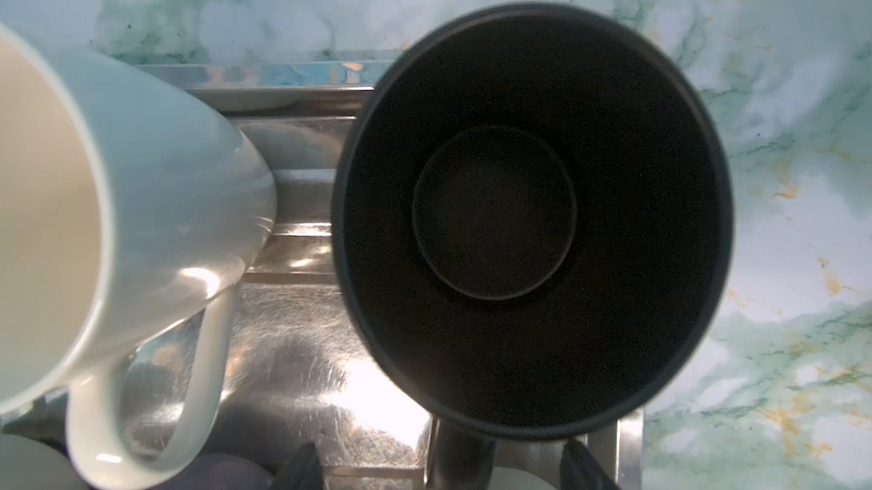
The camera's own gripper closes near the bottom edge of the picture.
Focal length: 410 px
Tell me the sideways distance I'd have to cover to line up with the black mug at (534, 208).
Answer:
1.7 inches to the right
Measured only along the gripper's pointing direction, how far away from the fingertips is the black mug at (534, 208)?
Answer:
approximately 3.8 inches
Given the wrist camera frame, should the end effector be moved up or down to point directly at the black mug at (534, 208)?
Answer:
up
